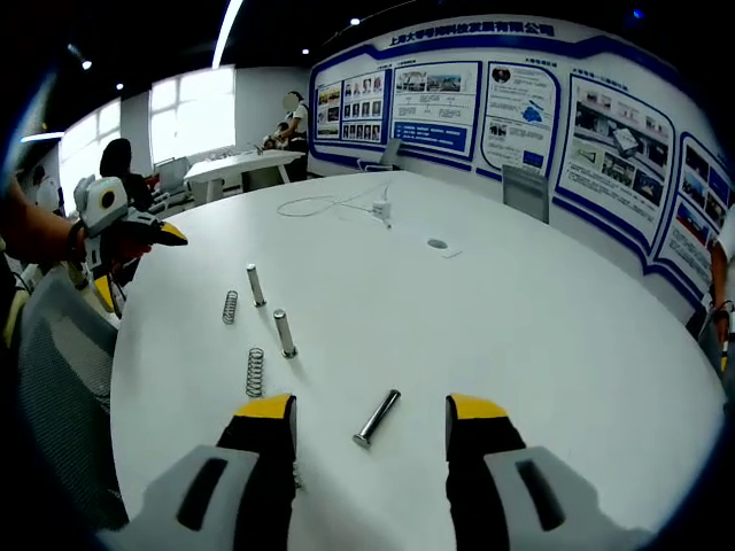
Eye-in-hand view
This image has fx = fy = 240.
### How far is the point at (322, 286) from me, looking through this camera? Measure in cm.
33.5

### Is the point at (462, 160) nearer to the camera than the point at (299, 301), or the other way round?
point at (299, 301)

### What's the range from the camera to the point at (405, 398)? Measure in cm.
20.3

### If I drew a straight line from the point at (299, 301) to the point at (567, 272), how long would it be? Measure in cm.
56.3

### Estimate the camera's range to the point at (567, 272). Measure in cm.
42.5

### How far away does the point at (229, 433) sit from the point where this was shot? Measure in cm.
6.6

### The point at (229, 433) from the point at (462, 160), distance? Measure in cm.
252.6

